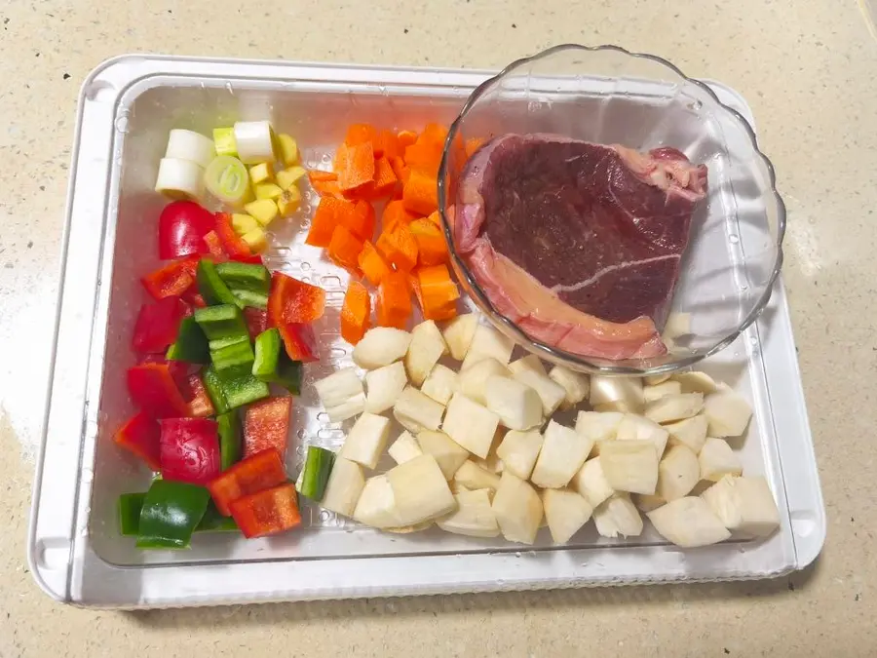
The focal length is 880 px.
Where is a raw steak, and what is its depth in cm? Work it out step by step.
Location: (579, 238)
Opposite edges: (460, 183), (674, 285)
Apparent size = √((674 − 460)² + (285 − 183)²) = 237 px
Real size ≈ 10.4 cm
Depth = focal length × real size / apparent size = 880 × 10.4 / 237 = 38.6 cm
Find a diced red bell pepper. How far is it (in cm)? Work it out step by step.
Location: (247, 479)
Opposite edges: (213, 498), (282, 459)
Apparent size = √((282 − 213)² + (498 − 459)²) = 79 px
Real size ≈ 3.2 cm
Depth = focal length × real size / apparent size = 880 × 3.2 / 79 = 35.6 cm
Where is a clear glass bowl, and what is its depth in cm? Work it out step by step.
Location: (640, 124)
Opposite edges: (514, 62), (763, 305)
Apparent size = √((763 − 514)² + (305 − 62)²) = 348 px
Real size ≈ 16.1 cm
Depth = focal length × real size / apparent size = 880 × 16.1 / 348 = 40.7 cm
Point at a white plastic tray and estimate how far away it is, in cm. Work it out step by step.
Location: (326, 541)
Opposite edges: (63, 272), (812, 559)
Apparent size = √((812 − 63)² + (559 − 272)²) = 802 px
Real size ≈ 33.9 cm
Depth = focal length × real size / apparent size = 880 × 33.9 / 802 = 37.2 cm
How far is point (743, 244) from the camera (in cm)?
40.4
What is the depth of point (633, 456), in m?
0.350
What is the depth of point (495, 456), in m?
0.372
